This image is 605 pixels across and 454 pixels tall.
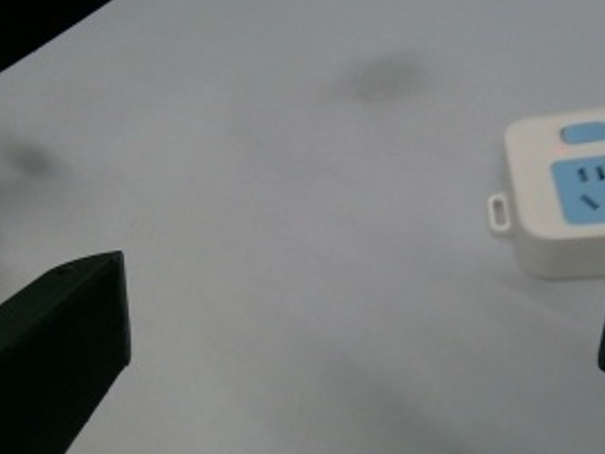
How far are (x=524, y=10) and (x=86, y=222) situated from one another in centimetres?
31.4

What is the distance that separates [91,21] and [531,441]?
0.581 metres

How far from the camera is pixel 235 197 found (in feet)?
0.935

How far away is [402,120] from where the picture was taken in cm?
28.3

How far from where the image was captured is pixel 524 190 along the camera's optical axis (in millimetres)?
191

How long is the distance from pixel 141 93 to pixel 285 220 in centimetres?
21.5

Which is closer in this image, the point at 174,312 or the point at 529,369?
the point at 529,369

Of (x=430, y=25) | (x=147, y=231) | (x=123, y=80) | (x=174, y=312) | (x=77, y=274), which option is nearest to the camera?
(x=77, y=274)

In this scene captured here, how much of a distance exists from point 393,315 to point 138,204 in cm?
18.2

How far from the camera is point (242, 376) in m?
0.211

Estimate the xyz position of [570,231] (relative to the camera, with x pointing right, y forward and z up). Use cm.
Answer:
(9.6, 17.3, -0.2)

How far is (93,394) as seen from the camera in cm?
8.1

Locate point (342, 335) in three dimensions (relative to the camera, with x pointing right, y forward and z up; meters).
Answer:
(0.017, 0.208, -0.046)

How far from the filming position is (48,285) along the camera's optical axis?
0.079 metres

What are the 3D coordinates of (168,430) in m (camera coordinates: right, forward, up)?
(-0.056, 0.206, -0.085)

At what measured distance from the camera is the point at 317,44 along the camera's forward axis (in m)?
0.367

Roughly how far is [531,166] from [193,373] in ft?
0.558

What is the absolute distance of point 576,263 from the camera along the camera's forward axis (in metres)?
0.182

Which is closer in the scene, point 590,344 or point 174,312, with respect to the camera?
point 590,344

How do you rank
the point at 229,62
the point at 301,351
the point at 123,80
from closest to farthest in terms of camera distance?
the point at 301,351
the point at 229,62
the point at 123,80

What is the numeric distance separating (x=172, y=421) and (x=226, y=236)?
99 millimetres

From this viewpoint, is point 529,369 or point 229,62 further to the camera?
point 229,62

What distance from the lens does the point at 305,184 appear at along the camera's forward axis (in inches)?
10.80
